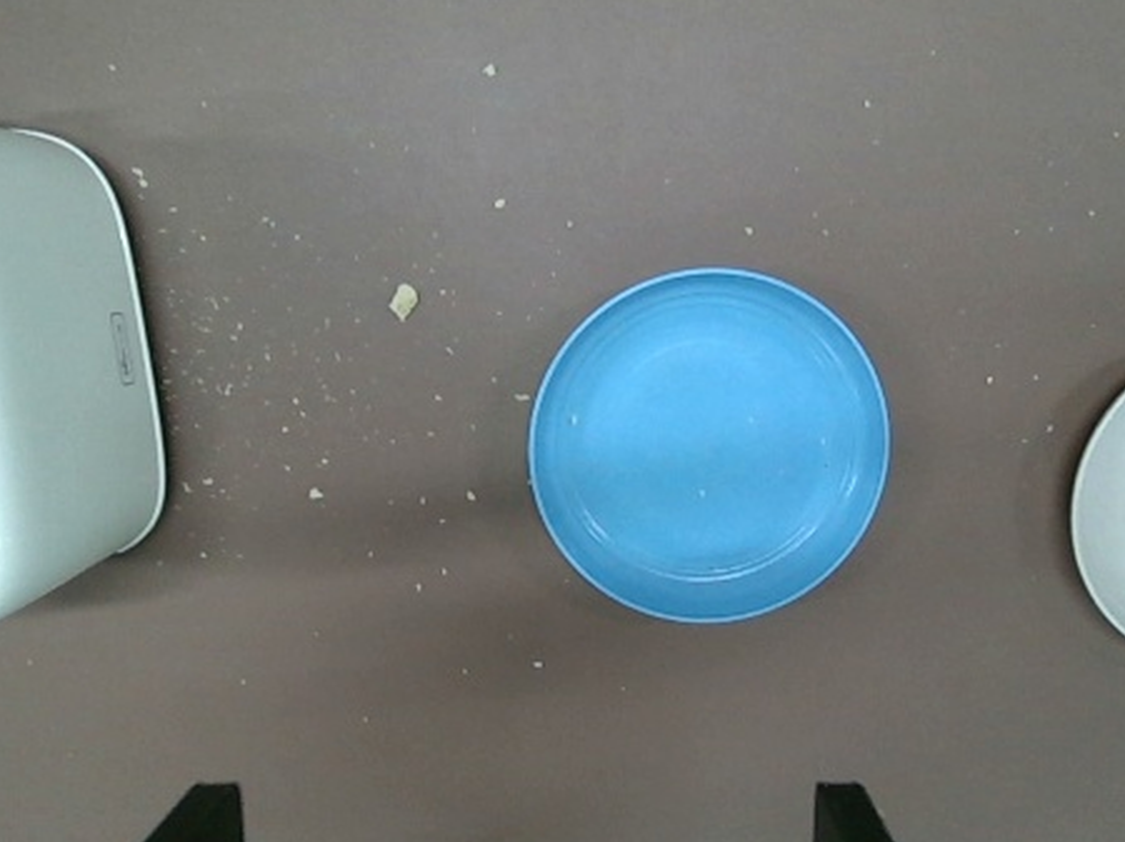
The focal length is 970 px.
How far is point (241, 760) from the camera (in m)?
0.588
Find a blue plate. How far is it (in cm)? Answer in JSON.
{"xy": [711, 443], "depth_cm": 55.2}
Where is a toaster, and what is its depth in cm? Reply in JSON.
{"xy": [38, 403], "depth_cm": 41.9}
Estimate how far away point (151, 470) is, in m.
0.525
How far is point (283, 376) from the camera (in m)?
0.545
